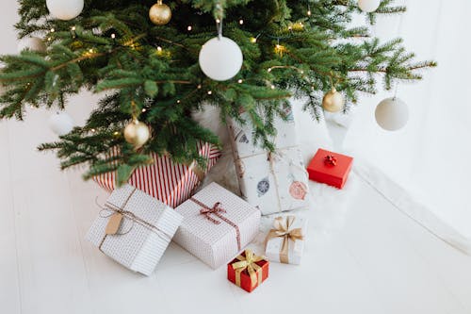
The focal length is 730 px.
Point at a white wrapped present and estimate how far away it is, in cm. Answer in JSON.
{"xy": [270, 168], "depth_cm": 214.4}
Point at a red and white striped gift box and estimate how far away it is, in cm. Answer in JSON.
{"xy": [165, 177], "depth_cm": 204.8}
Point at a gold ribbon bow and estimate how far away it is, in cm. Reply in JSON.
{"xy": [284, 234], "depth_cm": 203.8}
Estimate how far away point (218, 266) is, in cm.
202.1
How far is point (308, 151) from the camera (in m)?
2.364
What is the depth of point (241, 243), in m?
2.055
